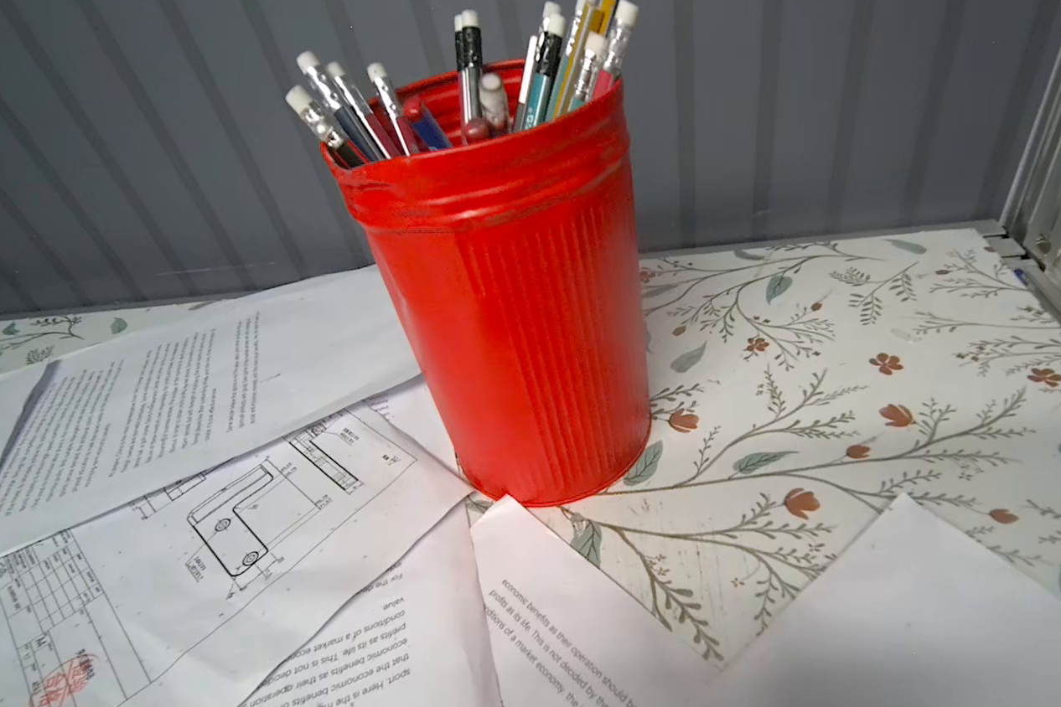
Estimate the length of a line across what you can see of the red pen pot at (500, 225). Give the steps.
Real span ~ 14.7 cm
Opposite edges: (479, 143), (568, 500)
Span in pixels = sqrt((568 - 479)**2 + (500 - 143)**2) = 368 px
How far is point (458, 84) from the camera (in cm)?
22.8
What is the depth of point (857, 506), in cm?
24.7
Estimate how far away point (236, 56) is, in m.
0.39
